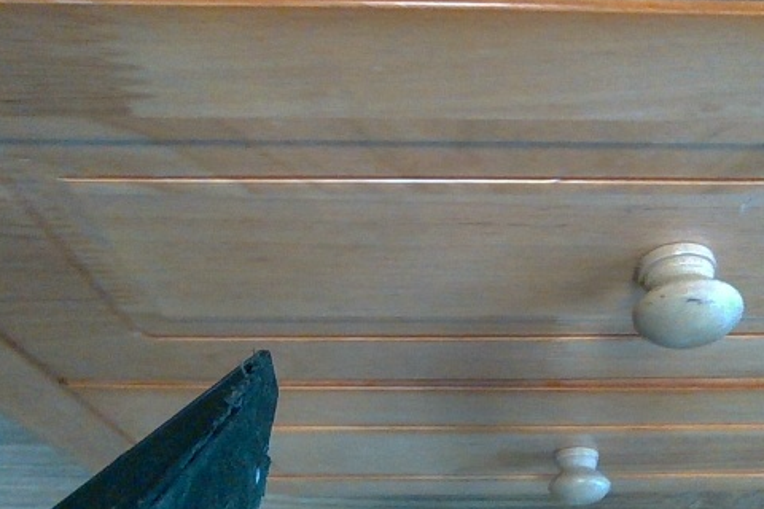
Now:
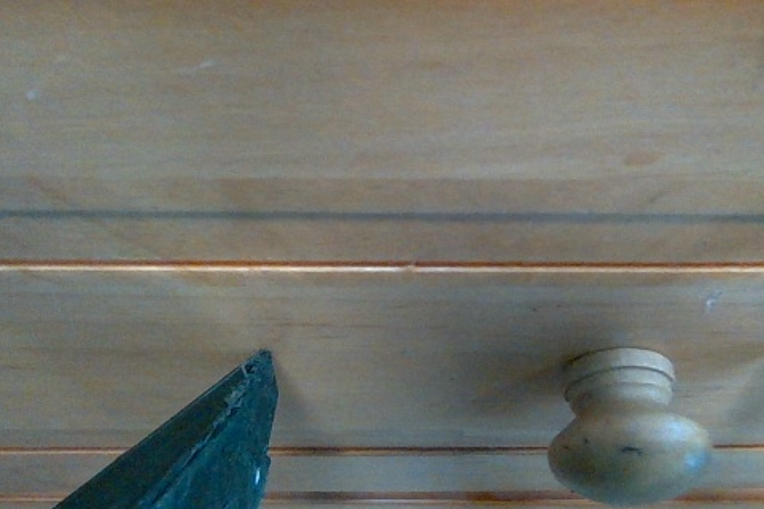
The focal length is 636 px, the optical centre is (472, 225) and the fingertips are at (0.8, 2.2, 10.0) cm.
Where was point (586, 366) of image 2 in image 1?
[655, 255]
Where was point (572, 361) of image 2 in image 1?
[645, 254]
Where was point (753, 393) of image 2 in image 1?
out of view
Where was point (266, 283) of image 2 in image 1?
[463, 192]
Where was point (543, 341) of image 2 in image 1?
[629, 237]
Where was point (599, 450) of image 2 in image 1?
[671, 302]
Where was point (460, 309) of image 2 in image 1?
[581, 211]
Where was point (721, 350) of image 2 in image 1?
[747, 246]
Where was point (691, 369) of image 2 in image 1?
[726, 261]
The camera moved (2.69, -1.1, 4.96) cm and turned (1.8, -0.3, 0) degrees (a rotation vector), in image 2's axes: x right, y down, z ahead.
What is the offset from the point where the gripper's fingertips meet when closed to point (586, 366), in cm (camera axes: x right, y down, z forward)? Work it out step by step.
In image 1: (655, 255)
Lens distortion: small
Without the rotation = (655, 255) rotated by (-1.8, 0.3, 0) degrees = (659, 275)
Disparity in y = 275 - 366 = -91 px
Pixels from centre = 275 - 225 = 50 px
Depth = (focal length * move down - pixels from centre * move ahead) / disparity = (636 * (-1.1) - 50 * 4.96) / (-91) = (-699.6 - 248) / (-91) = -947.6 / (-91) = 10.4 cm
Right of the camera = (x - centre x) * depth / focal length = (586 - 472) * 10.4 / 636 = 1.9 cm
Down from the camera = (y - centre y) * depth / focal length = (366 - 225) * 10.4 / 636 = 2.3 cm
Offset = (right, down, depth) - fingertips = (1.9, 2.3, 10.4) - (0.8, 2.2, 10.0) = (1.1, 0.1, 0.4) cm
Is that point where the fingertips would close? yes
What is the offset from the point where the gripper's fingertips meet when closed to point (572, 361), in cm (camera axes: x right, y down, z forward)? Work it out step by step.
In image 1: (645, 254)
Lens distortion: small
Without the rotation = (645, 254) rotated by (-1.8, 0.3, 0) degrees = (649, 274)
Disparity in y = 274 - 361 = -87 px
Pixels from centre = 274 - 225 = 49 px
Depth = (focal length * move down - pixels from centre * move ahead) / disparity = (636 * (-1.1) - 49 * 4.96) / (-87) = (-699.6 - 243.04) / (-87) = -942.64 / (-87) = 10.8 cm
Right of the camera = (x - centre x) * depth / focal length = (572 - 472) * 10.8 / 636 = 1.7 cm
Down from the camera = (y - centre y) * depth / focal length = (361 - 225) * 10.8 / 636 = 2.3 cm
Offset = (right, down, depth) - fingertips = (1.7, 2.3, 10.8) - (0.8, 2.2, 10.0) = (0.9, 0.1, 0.8) cm
Is that point where the fingertips would close? maybe
